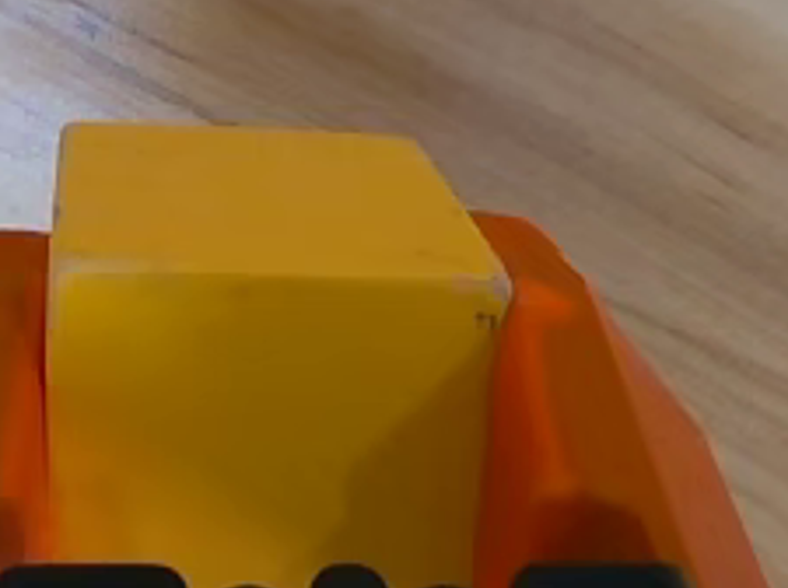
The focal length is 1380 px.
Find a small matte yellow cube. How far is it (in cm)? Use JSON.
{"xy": [274, 316], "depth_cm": 12.1}
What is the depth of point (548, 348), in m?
0.118
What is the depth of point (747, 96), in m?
0.234
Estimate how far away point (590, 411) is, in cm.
11.0
